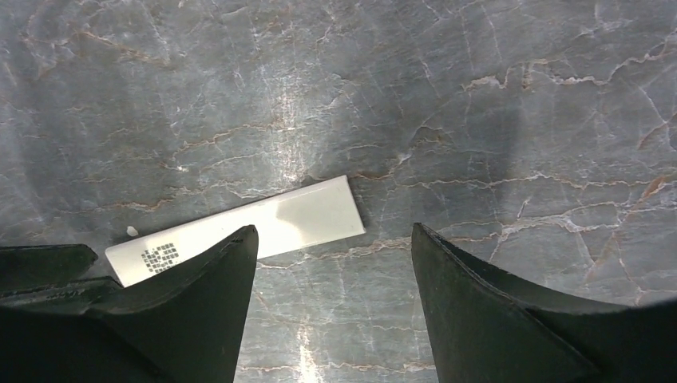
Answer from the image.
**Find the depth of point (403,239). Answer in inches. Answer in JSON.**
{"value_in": 6.3}

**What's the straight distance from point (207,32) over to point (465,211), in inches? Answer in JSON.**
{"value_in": 5.4}

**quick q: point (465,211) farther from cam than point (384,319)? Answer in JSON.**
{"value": false}

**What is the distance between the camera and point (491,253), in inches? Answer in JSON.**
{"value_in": 6.0}

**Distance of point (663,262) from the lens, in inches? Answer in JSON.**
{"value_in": 5.4}

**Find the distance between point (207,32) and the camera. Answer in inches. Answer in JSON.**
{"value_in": 6.0}

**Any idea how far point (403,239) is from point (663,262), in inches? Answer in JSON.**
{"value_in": 4.1}

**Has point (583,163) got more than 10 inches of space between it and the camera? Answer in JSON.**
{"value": false}

